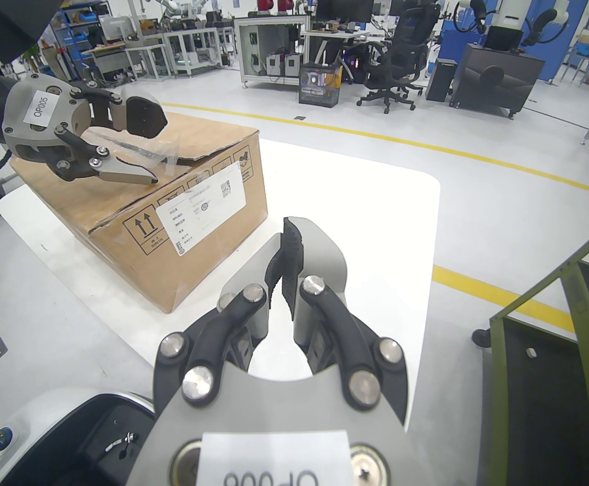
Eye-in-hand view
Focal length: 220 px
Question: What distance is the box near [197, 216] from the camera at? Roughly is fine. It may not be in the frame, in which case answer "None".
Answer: 0.28m

